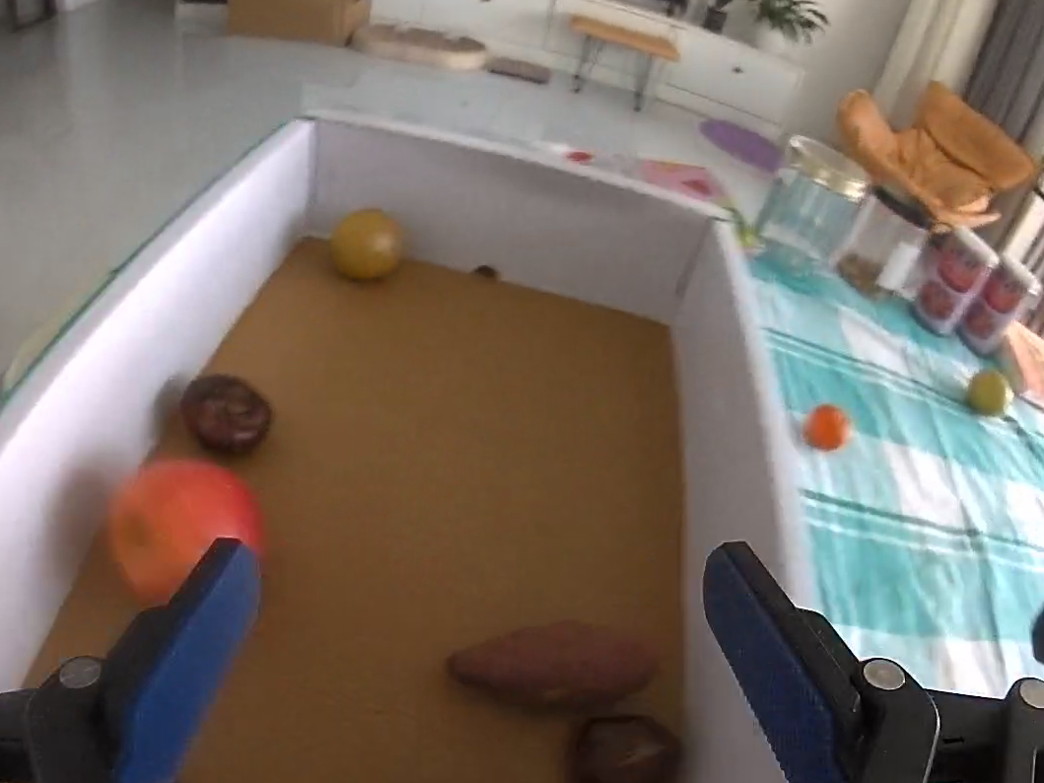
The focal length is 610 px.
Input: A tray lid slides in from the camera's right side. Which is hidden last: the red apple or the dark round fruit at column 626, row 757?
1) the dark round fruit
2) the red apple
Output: 2
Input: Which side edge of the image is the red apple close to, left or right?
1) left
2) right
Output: 1
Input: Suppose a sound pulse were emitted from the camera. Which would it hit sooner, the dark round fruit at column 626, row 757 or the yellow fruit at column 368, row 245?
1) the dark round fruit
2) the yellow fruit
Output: 1
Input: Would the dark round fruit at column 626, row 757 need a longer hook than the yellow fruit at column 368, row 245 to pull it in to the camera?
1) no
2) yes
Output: 1
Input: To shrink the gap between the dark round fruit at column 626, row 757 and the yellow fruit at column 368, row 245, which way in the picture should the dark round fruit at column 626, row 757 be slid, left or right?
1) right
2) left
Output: 2
